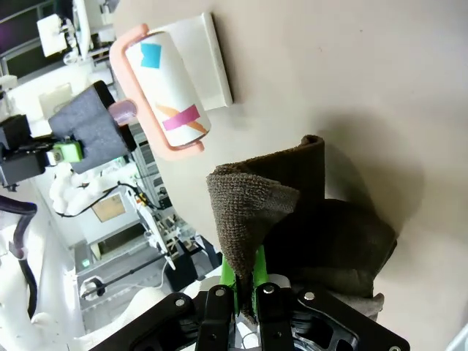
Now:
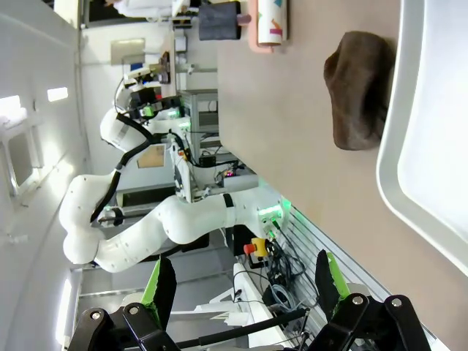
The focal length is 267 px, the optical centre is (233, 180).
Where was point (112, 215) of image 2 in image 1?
[93, 285]
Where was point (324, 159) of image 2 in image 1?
hidden
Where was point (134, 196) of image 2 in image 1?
[109, 241]
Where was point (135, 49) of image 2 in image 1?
[64, 96]
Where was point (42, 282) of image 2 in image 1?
out of view
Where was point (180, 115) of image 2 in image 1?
[125, 162]
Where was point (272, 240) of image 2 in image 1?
hidden
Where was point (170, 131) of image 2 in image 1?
[119, 183]
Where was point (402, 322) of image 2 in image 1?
on the gripper
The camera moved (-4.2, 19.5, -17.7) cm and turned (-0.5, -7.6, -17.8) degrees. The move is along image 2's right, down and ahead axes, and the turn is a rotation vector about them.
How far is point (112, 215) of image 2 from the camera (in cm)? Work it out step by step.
Same point in image 1: (93, 285)
Lens distortion: too large to triangulate
Depth by eye ≈ 228.2 cm
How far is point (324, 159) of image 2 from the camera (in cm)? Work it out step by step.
Same point in image 1: hidden, so can't triangulate
Depth by eye ≈ 43.0 cm
